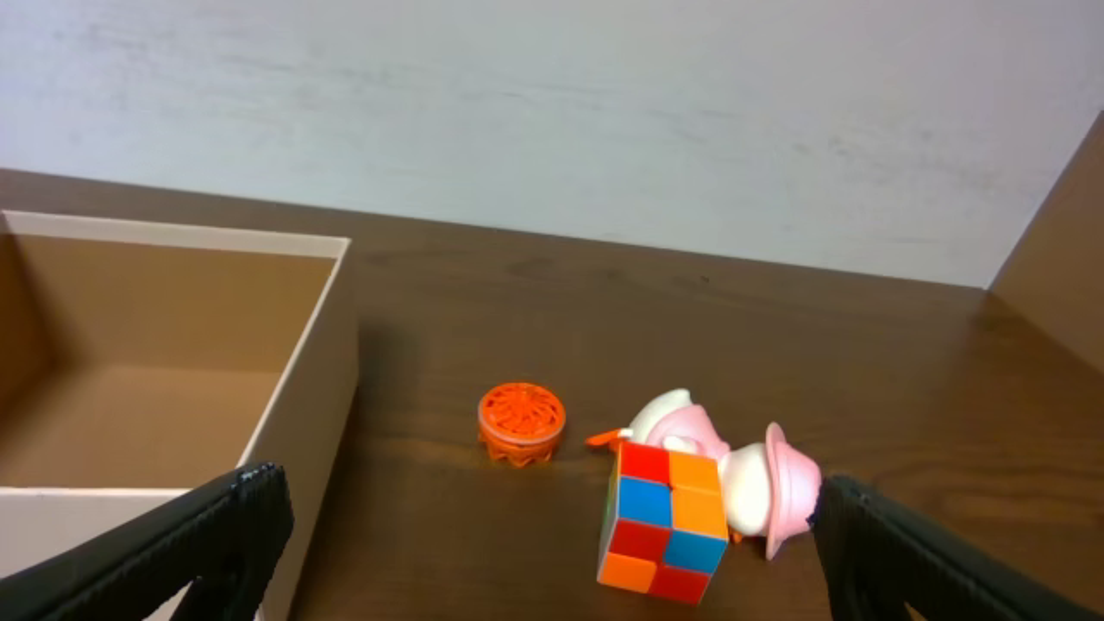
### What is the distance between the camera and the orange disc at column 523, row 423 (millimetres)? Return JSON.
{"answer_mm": 326}

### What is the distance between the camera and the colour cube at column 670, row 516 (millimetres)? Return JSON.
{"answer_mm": 246}

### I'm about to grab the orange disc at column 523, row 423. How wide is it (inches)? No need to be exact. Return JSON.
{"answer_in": 2}

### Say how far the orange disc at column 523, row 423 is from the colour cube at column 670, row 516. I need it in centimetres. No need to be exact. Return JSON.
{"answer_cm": 11}

